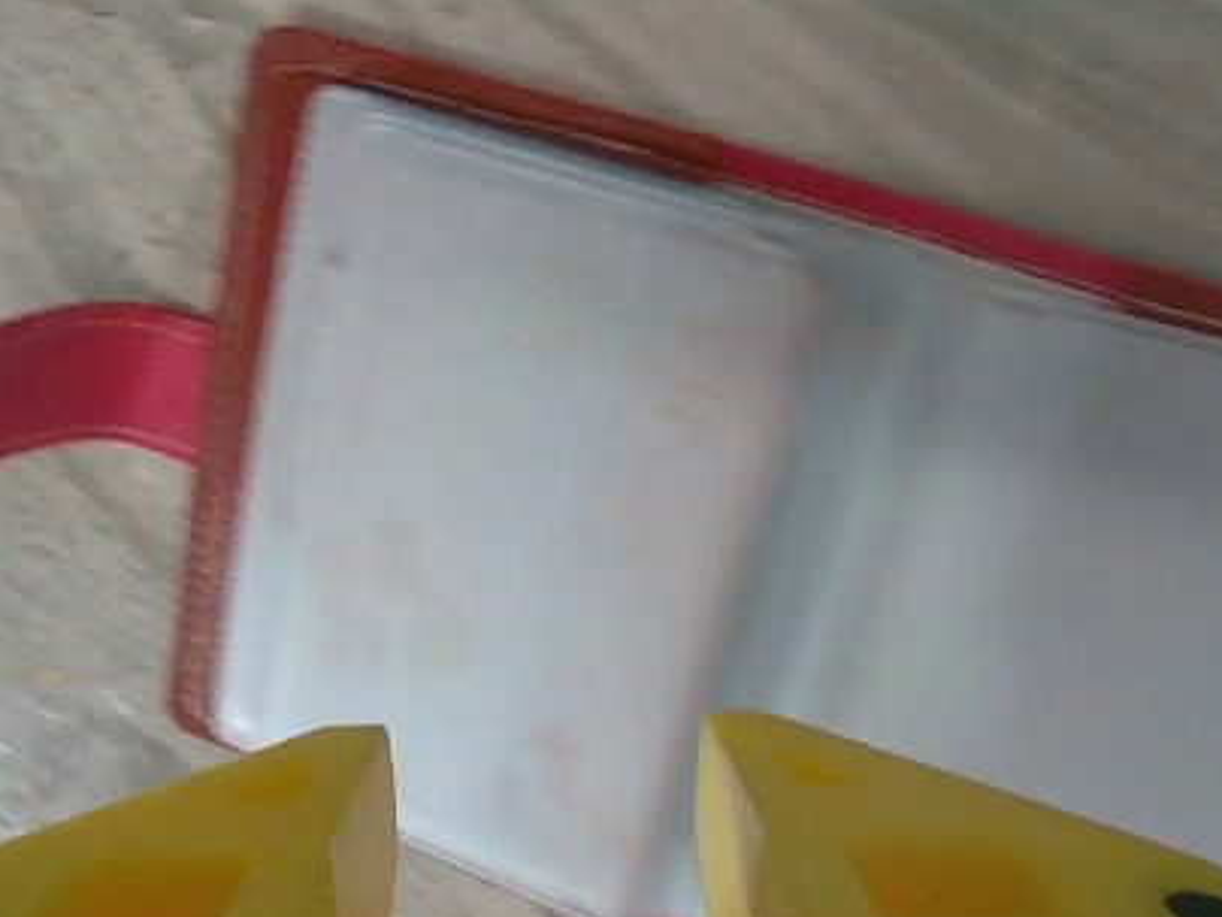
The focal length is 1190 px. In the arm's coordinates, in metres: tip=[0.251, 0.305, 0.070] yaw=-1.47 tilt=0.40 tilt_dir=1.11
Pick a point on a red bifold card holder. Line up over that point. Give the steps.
Red bifold card holder: at (600, 425)
Spot straight below the gripper: (679, 546)
Gap right in the image ≈ -0.010 m
Gap up in the image ≈ 0.013 m
Image right, in the arm's axes = (cos(yaw), sin(yaw)) = (cos(-1.47), sin(-1.47)) = (0.101, -0.995)
Image up, in the arm's axes = (-sin(yaw), cos(yaw)) = (0.995, 0.101)
Move = gap right * image right + gap up * image up = -0.010 * (0.101, -0.995) + 0.013 * (0.995, 0.101) = (0.012, 0.011) m
Target = tip + move = (0.251, 0.305) + (0.012, 0.011) = (0.263, 0.316) m
Distance to move = sqrt(0.012^2 + 0.011^2) = 0.016 m
Already lined up (within 0.02 m)? 0.016 < 0.02, so yes
